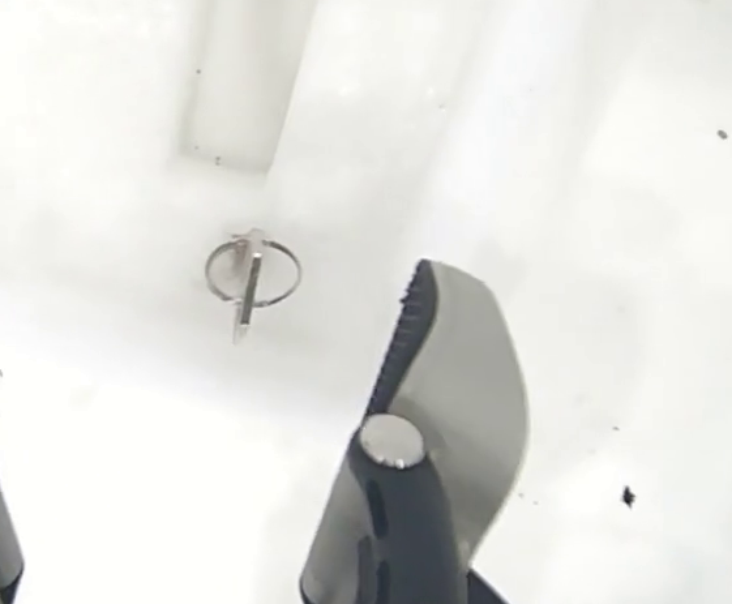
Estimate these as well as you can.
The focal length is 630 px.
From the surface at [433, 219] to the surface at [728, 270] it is 4in.
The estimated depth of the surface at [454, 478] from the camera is 4in.
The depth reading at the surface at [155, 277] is 6in.
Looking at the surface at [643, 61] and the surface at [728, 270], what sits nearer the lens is the surface at [643, 61].
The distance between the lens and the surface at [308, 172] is 6in.
